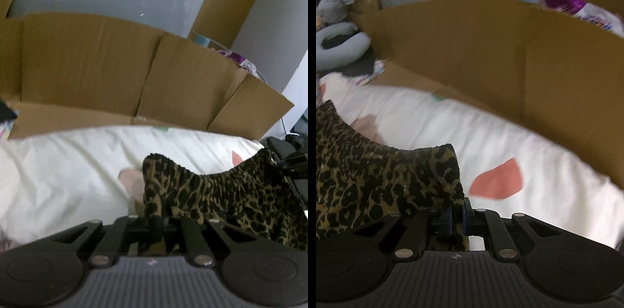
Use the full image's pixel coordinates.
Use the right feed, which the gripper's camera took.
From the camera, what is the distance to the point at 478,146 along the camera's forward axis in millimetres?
244

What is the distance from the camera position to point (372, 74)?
460 millimetres

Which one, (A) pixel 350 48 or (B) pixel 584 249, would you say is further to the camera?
(A) pixel 350 48

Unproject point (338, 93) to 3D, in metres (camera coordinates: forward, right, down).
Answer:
(0.372, -0.362, -0.177)

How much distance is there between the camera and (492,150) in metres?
0.238

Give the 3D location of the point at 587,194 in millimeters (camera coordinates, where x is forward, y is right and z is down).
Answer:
(182, 150, 49)

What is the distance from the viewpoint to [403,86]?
0.387 metres

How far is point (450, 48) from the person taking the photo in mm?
281

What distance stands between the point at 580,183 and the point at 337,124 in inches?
13.87

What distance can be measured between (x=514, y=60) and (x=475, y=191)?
18.7 cm

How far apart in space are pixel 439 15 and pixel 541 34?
0.186m

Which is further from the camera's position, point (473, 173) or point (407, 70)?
point (407, 70)

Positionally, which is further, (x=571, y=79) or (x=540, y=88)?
(x=540, y=88)

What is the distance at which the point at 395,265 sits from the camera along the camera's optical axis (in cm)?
4.6

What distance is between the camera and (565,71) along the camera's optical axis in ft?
0.563

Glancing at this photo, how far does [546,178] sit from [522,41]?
0.178 metres

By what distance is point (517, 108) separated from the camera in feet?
0.903
